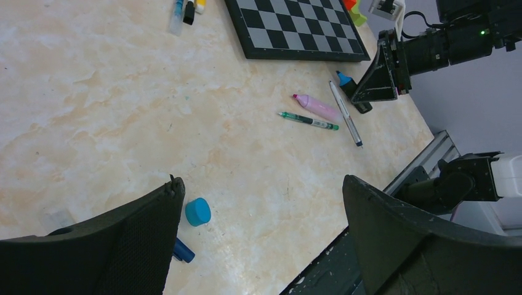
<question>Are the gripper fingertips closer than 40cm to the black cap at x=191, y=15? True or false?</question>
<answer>true</answer>
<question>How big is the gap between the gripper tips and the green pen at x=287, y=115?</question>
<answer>Close to 26.4cm.</answer>
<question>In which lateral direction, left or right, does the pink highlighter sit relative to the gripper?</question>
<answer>Right, that's it.</answer>
